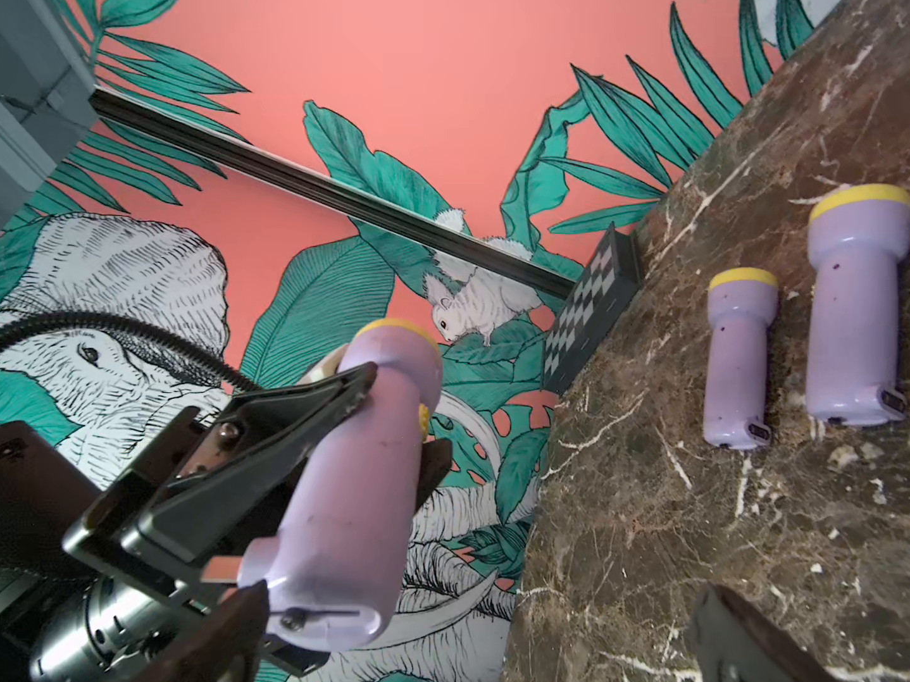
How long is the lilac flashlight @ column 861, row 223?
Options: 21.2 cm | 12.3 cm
12.3 cm
